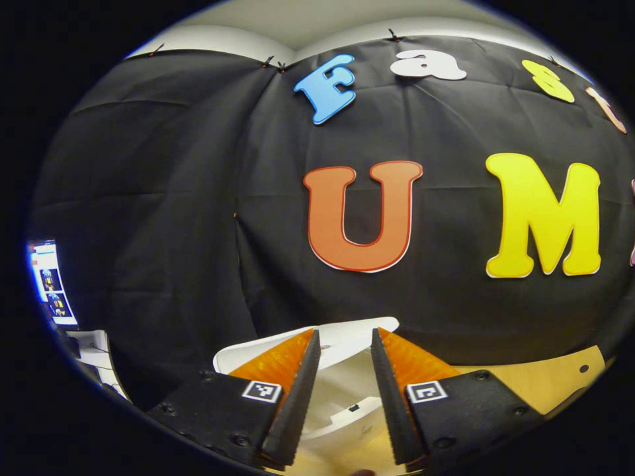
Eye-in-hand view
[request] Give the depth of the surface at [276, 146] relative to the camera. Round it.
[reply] 65 centimetres
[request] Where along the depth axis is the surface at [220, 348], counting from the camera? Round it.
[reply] 63 centimetres
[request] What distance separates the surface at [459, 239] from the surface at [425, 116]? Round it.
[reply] 36 centimetres
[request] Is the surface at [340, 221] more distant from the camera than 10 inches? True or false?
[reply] true
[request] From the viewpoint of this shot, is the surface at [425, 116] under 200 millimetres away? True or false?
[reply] false
